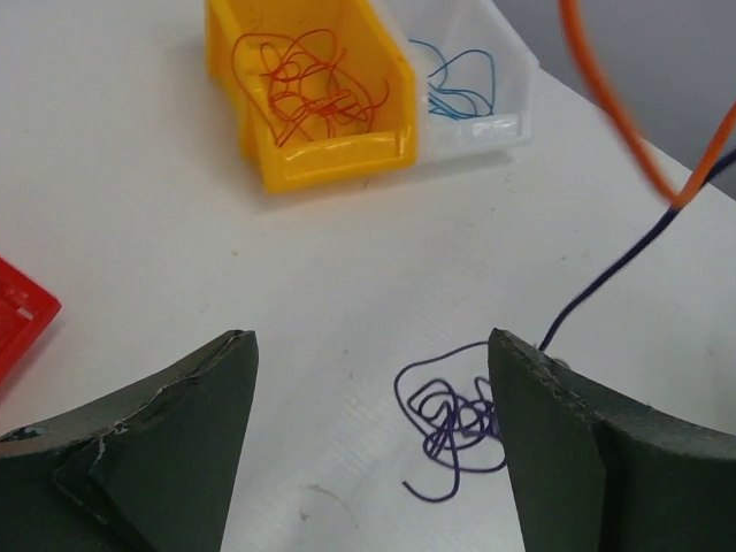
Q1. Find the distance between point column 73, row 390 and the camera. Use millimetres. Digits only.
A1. 273

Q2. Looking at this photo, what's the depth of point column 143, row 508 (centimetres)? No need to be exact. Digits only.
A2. 8

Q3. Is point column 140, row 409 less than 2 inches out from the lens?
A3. No.

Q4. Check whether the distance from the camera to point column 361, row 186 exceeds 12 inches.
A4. Yes.

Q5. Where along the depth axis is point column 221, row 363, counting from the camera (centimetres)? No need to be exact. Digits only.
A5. 12

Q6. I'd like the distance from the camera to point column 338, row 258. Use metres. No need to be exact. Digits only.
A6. 0.36

